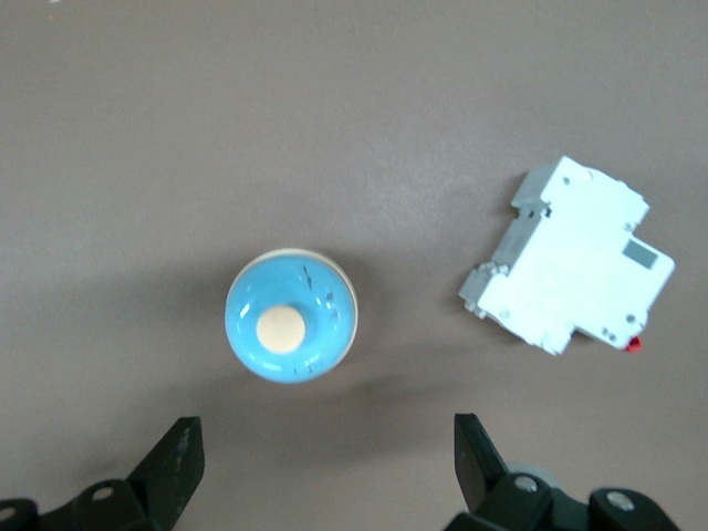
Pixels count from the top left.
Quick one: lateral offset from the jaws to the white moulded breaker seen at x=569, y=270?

Right: 101 millimetres

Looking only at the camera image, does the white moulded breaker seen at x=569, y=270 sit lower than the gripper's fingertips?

No

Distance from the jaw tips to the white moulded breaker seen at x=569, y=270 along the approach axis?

22 millimetres

